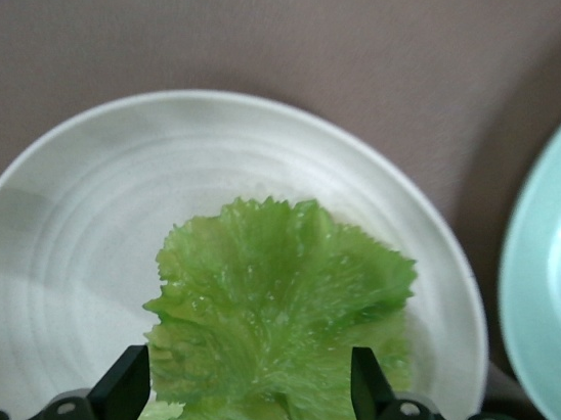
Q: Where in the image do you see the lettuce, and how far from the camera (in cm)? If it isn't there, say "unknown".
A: column 276, row 327, 15 cm
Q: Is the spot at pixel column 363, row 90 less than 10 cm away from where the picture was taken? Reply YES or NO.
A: NO
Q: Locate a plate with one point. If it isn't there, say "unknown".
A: column 55, row 231
